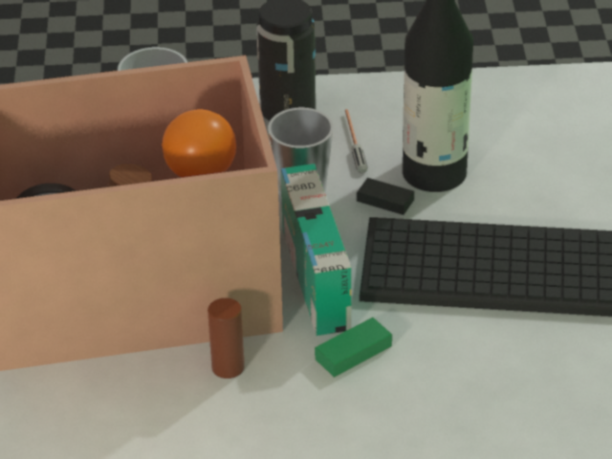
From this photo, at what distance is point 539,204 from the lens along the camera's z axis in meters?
2.19

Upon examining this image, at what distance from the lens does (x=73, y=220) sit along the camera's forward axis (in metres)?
1.88

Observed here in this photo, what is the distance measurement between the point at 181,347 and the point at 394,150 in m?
0.41

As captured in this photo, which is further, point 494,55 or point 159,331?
point 494,55

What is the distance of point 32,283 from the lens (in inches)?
75.78

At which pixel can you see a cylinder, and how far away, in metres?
(226, 338), 1.940 metres

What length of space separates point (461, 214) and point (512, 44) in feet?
5.27

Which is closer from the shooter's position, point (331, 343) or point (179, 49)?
point (331, 343)

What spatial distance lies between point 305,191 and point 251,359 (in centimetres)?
19.6

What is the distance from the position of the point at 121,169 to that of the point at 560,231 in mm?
492

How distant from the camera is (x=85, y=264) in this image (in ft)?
6.30

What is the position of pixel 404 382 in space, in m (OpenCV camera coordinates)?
(0.102, 0.158, 1.972)

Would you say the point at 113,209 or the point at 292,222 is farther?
the point at 292,222

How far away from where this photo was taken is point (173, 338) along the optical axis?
2.01 m

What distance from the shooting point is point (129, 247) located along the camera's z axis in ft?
6.29

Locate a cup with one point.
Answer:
[301,141]

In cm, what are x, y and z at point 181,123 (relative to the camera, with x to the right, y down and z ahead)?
(-12.8, -10.8, 195.2)

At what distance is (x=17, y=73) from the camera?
3.68 meters

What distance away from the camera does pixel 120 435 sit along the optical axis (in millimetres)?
1921
